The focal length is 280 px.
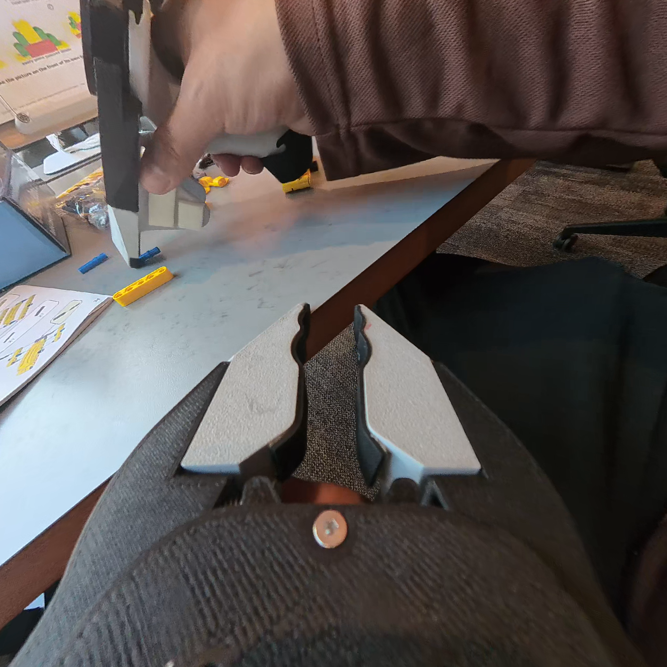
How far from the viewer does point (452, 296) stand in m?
0.25

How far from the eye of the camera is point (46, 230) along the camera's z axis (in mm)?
243

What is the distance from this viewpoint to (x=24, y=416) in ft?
0.50

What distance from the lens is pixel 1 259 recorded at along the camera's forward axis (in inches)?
9.28

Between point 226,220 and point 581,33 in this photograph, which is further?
point 226,220

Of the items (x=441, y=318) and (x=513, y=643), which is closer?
(x=513, y=643)

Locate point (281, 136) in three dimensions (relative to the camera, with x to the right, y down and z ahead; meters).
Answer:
(-0.035, -0.132, 0.188)

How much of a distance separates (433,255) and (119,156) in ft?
0.87

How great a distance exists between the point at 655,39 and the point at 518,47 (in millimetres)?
48

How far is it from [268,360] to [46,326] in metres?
0.21

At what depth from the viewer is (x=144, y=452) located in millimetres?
66

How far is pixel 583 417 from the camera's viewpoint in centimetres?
17.0

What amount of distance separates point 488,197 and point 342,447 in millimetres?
700

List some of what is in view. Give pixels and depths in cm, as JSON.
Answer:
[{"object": "blue pin", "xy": [149, 254], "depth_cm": 22.2}, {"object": "yellow beam", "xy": [142, 286], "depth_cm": 19.3}]

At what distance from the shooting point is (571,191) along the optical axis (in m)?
1.19

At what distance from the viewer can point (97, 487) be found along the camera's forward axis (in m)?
0.12

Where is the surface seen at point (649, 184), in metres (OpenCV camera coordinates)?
(1.249, -0.589, 1.107)

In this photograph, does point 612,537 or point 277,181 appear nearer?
point 612,537
